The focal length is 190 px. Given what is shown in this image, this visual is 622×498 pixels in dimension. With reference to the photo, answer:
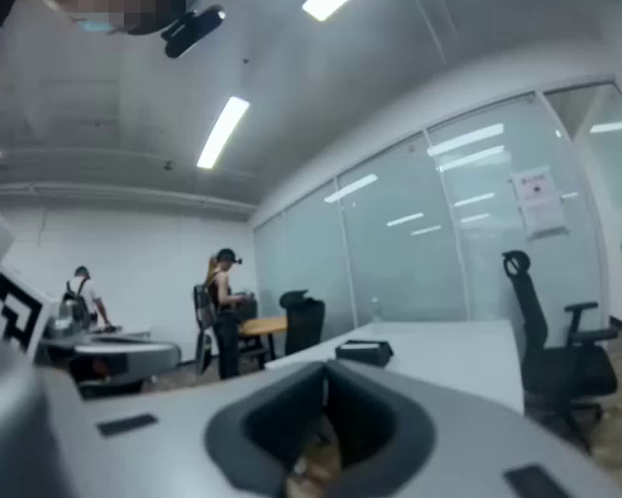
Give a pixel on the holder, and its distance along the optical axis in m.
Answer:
(363, 352), 0.644 m

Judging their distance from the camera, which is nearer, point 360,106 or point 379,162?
point 379,162

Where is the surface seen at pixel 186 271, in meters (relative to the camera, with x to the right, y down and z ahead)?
(-2.149, 0.337, 2.960)

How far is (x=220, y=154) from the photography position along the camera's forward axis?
2892mm

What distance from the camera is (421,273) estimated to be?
139.9cm

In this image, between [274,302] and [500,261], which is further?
[274,302]

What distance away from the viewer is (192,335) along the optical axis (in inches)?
105.82

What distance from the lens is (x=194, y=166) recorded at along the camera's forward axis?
9.569 ft

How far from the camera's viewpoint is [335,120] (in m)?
2.22

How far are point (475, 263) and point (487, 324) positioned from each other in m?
0.50

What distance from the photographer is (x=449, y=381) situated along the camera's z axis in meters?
0.41

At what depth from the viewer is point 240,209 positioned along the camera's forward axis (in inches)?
140.45

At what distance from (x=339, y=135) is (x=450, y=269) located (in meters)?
1.96

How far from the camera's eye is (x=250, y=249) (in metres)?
3.69

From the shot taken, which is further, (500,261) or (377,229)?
(377,229)

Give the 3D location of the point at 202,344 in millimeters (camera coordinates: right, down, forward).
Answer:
(-1007, 846, 1486)

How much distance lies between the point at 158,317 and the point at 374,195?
3502mm

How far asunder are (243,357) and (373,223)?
5.636 feet
